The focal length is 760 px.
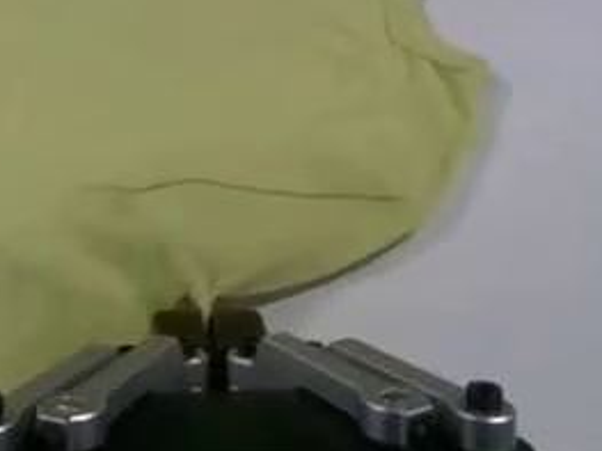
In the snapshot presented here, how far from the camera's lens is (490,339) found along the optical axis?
0.245 metres

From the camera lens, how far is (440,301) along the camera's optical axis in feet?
0.848

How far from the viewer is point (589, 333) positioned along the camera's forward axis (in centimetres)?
24.6

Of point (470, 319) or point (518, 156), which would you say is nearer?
point (470, 319)

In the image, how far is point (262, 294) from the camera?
25.8 centimetres

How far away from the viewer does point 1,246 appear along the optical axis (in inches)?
10.78

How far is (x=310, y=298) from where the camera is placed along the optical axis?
260mm

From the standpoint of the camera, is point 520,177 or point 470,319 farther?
point 520,177

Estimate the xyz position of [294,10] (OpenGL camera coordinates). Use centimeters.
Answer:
(-0.5, 12.6, -44.2)

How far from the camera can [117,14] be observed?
45.0 cm

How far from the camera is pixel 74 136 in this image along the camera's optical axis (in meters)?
0.342

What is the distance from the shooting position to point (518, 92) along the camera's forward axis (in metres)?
0.363

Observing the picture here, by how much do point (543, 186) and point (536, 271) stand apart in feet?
0.165

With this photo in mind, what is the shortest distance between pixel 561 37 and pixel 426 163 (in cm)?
14.2

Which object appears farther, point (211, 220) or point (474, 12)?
point (474, 12)

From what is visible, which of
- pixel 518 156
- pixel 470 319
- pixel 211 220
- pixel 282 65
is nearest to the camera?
pixel 470 319

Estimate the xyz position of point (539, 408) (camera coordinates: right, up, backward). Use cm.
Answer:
(6.4, -5.0, -22.5)

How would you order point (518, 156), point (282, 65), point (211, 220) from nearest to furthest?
1. point (211, 220)
2. point (518, 156)
3. point (282, 65)

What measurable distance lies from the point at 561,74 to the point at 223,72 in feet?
0.535

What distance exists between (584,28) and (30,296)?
0.315 metres

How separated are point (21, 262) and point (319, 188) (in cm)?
11.7

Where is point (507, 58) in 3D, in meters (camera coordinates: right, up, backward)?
(0.101, 0.084, -0.391)

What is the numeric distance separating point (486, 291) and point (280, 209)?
8.0cm
